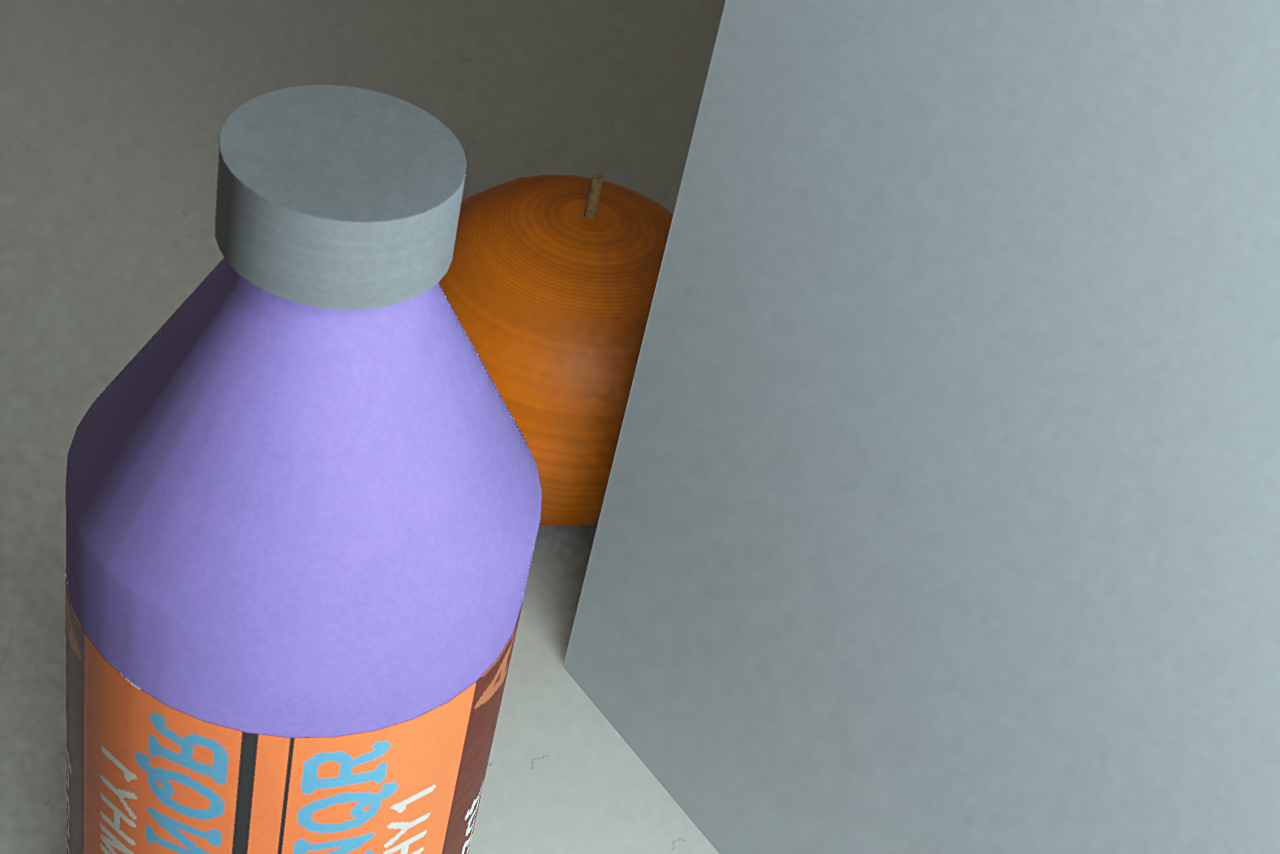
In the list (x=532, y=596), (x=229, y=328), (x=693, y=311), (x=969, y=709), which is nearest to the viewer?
(x=229, y=328)

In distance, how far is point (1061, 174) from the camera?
264 millimetres

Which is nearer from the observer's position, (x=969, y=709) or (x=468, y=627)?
(x=468, y=627)

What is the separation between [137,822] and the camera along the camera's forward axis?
27.3cm

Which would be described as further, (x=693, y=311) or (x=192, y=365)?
(x=693, y=311)

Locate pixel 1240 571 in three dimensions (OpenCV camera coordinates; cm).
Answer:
(8.2, 2.0, 25.9)

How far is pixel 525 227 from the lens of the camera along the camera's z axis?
1.343 feet

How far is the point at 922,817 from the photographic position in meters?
0.329

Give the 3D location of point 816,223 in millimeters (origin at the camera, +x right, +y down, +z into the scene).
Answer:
(29, -33, 308)

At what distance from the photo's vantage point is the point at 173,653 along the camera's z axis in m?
0.247

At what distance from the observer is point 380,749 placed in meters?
0.260

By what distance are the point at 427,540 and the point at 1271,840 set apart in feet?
0.414

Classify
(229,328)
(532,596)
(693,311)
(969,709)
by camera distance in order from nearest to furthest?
(229,328) < (969,709) < (693,311) < (532,596)

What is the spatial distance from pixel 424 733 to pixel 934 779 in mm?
101

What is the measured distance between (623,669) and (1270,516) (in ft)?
0.565

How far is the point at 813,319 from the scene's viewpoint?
0.316 meters

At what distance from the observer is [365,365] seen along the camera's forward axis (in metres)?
0.237

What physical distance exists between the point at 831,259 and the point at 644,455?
0.074 meters

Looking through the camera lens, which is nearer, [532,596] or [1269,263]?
[1269,263]

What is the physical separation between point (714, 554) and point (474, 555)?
11.1cm

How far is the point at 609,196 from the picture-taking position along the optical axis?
1.389ft

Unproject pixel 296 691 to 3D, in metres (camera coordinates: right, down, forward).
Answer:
(-0.045, 0.034, 0.247)

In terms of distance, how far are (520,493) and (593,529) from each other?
7.41 inches
